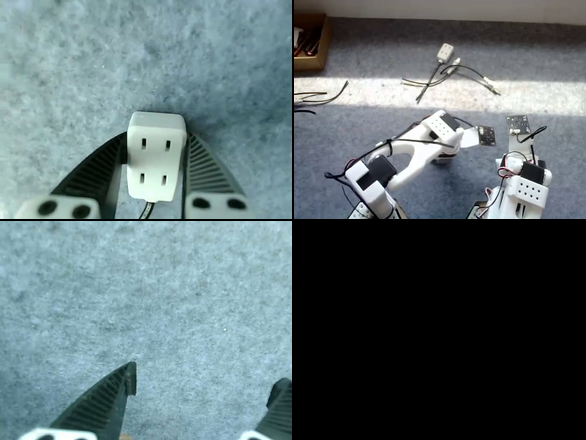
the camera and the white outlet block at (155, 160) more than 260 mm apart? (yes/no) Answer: no
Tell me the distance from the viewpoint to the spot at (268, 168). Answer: 131 mm
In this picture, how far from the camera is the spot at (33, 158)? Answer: 131 mm
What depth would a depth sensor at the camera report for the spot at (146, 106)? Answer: 114 mm
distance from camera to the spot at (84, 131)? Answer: 122 mm
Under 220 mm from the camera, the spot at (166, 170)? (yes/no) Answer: yes
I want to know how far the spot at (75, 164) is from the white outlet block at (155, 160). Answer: 55 mm
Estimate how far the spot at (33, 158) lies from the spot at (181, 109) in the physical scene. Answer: 98 mm
